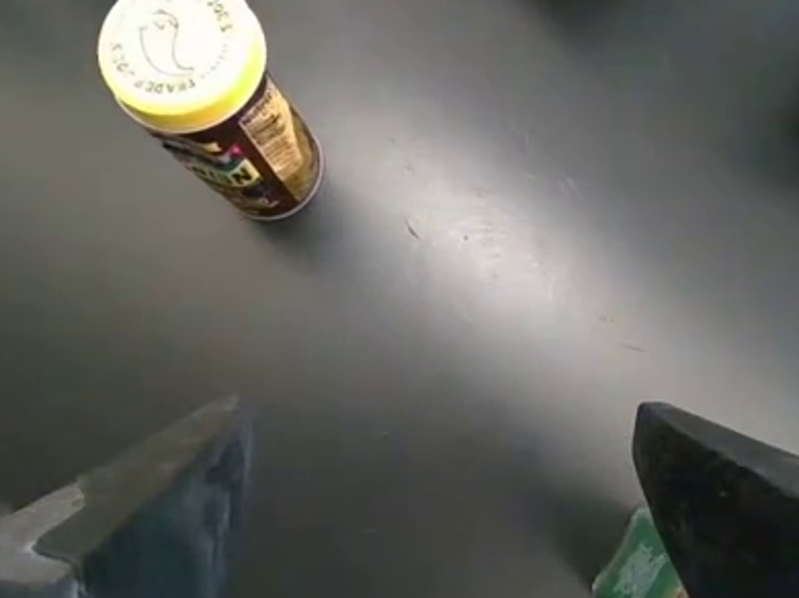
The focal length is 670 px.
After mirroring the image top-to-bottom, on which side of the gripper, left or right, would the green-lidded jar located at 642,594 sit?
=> right
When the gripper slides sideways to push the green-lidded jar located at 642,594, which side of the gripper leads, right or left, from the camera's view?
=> right
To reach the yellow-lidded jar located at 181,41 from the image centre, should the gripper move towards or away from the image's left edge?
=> towards
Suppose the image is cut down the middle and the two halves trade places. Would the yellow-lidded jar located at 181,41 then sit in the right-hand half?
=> yes
